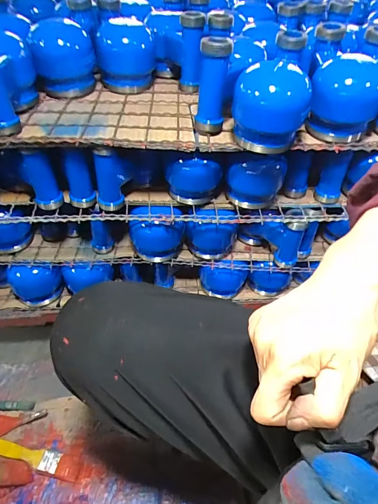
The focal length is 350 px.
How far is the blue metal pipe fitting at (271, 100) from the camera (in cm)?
44.7
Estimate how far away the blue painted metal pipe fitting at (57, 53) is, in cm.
55.1
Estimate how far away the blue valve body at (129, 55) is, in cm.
58.0
